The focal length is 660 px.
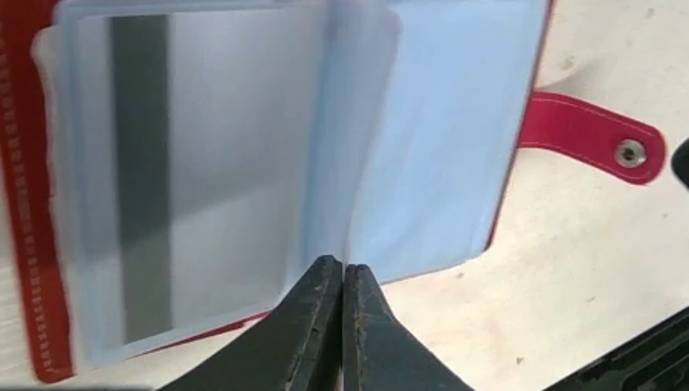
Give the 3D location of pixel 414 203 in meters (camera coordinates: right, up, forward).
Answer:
(0.022, -0.003, 0.208)

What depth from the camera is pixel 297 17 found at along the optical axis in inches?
6.34

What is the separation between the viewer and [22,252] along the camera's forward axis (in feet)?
0.51

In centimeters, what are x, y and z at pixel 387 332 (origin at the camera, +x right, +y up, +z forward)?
(0.6, -2.0, 9.8)

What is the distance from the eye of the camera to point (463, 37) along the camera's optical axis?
0.622 feet

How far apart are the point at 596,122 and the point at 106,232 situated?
0.16 meters

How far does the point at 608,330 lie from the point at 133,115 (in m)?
0.31

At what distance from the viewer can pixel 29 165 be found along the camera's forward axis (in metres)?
0.15

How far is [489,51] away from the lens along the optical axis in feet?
0.64

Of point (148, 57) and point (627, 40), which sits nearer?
point (148, 57)

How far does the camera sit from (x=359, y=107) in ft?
0.59

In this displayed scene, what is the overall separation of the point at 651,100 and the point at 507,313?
111 mm

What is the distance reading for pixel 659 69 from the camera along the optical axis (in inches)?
10.53

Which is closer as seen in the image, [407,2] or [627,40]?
[407,2]

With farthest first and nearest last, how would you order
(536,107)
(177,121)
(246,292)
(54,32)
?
(536,107) > (246,292) > (177,121) > (54,32)

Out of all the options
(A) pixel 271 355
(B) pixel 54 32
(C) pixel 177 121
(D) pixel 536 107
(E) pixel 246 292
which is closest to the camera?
(A) pixel 271 355

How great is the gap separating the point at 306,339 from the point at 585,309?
277mm

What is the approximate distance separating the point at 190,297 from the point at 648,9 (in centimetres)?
19.4

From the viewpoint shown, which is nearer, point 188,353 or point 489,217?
point 188,353

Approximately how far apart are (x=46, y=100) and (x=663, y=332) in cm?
40.6

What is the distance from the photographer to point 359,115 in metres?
0.18

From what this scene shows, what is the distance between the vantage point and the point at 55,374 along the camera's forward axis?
0.17 metres

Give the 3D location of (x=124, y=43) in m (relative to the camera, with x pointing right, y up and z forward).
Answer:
(-0.047, 0.032, 0.142)
